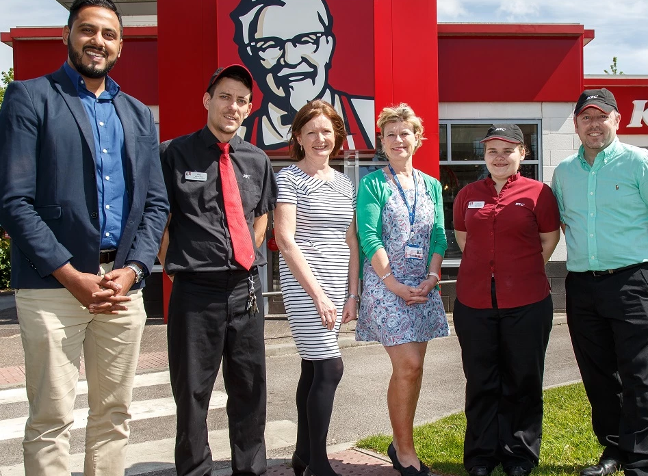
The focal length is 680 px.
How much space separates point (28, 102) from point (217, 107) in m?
1.03

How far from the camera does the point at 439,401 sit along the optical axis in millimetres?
6472

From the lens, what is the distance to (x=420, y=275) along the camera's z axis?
4.21 metres

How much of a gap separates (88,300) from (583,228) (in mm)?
2731

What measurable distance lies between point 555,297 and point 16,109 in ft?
38.6

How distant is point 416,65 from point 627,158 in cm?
905

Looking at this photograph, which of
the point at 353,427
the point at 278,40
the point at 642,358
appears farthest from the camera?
the point at 278,40

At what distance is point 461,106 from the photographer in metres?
13.6

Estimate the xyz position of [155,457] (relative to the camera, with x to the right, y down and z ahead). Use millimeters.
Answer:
(-1226, 1598, 4978)

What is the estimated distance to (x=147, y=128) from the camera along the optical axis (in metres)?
3.41

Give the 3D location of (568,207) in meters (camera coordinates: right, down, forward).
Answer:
(1.47, -0.18, 4.08)

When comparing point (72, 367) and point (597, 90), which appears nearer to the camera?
point (72, 367)

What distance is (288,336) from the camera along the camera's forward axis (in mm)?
10268

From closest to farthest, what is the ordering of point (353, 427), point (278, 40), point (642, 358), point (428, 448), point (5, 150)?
1. point (5, 150)
2. point (642, 358)
3. point (428, 448)
4. point (353, 427)
5. point (278, 40)

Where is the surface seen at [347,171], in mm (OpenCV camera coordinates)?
(437, -1214, 12485)

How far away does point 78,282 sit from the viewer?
293cm

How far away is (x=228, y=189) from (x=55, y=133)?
0.95 m

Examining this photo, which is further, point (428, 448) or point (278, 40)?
point (278, 40)

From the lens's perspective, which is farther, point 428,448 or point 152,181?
point 428,448

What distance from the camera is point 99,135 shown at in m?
3.18

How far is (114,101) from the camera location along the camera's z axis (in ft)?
10.9

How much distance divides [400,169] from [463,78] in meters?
9.83

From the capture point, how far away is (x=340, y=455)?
462 cm
